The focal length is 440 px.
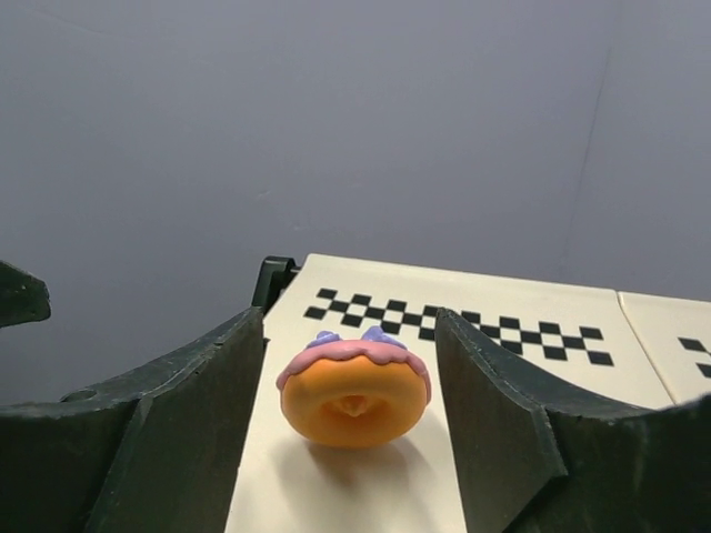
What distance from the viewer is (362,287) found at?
0.311 m

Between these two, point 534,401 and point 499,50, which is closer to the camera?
point 534,401

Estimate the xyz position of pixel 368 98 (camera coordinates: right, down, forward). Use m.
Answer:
(0.004, -0.174, 0.455)

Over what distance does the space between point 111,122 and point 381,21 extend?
270mm

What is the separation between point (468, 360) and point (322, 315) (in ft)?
0.601

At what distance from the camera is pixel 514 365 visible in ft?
0.304

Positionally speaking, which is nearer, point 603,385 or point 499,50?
point 603,385

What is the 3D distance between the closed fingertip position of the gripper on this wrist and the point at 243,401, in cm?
4.3

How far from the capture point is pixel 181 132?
0.399 meters

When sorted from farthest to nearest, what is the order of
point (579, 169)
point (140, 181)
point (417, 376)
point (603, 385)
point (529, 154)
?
1. point (579, 169)
2. point (529, 154)
3. point (140, 181)
4. point (603, 385)
5. point (417, 376)

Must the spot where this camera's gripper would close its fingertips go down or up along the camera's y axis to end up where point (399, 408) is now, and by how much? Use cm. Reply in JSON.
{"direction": "down", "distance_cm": 3.6}

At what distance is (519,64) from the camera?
0.513 metres

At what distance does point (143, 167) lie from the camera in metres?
0.401

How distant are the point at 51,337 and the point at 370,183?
369 mm

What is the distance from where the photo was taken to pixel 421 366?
16.6 centimetres

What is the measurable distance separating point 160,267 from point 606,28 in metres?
0.593

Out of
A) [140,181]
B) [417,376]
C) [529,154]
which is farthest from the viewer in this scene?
[529,154]

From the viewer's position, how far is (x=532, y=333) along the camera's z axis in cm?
26.8

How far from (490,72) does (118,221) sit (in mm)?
432

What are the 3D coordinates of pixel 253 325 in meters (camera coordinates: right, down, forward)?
(-0.035, 0.019, 0.137)

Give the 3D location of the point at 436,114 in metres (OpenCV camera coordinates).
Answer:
(0.082, -0.170, 0.494)

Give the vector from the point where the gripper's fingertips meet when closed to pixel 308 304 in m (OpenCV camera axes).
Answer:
(-0.032, 0.008, 0.141)

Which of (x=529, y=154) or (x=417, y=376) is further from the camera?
(x=529, y=154)

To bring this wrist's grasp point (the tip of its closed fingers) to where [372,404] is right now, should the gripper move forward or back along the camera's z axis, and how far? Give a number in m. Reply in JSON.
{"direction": "forward", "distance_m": 0.021}

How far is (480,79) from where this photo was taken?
1.644 feet

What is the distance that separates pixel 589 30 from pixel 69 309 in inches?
26.21

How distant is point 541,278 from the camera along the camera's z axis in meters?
0.681
